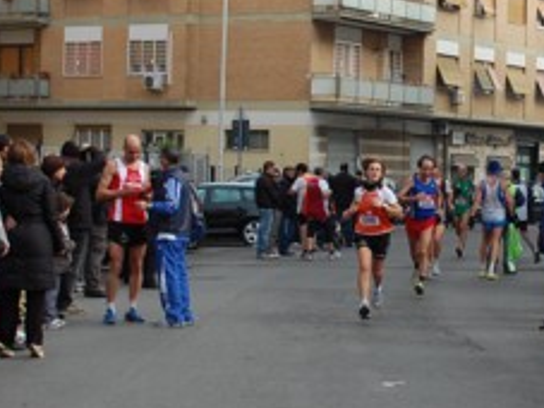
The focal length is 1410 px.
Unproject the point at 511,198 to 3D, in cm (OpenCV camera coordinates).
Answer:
(400, -10, 2340)

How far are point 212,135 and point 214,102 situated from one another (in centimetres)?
126

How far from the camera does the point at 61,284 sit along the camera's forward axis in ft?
52.3

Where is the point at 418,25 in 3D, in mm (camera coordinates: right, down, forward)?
(5388, -6611, 52038)

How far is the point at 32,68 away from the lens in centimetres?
5360

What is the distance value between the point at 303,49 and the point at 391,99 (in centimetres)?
451

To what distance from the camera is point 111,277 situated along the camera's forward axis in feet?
50.2

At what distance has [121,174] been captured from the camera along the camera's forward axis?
591 inches

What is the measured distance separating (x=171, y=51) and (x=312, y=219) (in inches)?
916

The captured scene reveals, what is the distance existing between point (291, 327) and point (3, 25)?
40.8 m

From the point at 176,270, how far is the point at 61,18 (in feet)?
128

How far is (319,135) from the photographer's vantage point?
4937 cm

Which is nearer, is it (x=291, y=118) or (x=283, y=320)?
(x=283, y=320)

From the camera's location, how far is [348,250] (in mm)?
31232

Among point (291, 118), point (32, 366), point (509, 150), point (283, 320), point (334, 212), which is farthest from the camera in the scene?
point (509, 150)

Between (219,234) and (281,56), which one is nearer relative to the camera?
(219,234)

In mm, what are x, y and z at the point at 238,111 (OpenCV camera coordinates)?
(-1148, -3216, 49697)

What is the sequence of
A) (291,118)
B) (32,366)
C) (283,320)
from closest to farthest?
(32,366) < (283,320) < (291,118)

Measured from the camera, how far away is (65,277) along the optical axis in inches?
622

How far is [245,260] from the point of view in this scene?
27195mm

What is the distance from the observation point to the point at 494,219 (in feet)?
72.2

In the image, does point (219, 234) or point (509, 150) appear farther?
point (509, 150)

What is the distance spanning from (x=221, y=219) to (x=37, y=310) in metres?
20.7
